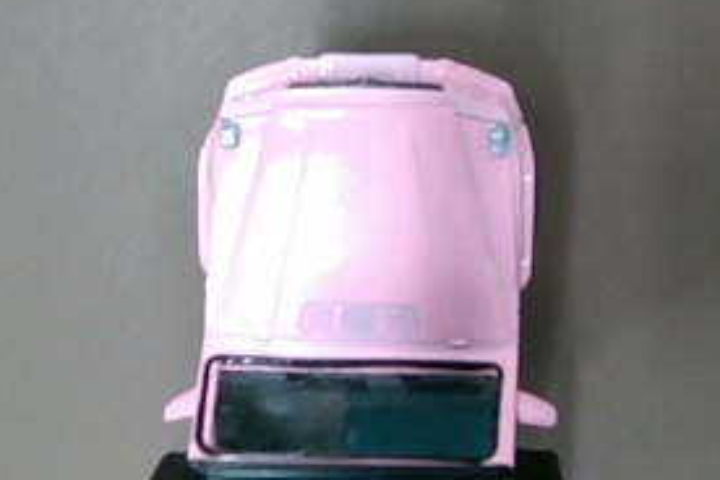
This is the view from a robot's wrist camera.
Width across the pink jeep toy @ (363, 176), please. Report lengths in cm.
approx. 4.9cm
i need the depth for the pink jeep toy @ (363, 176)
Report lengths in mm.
approx. 145mm
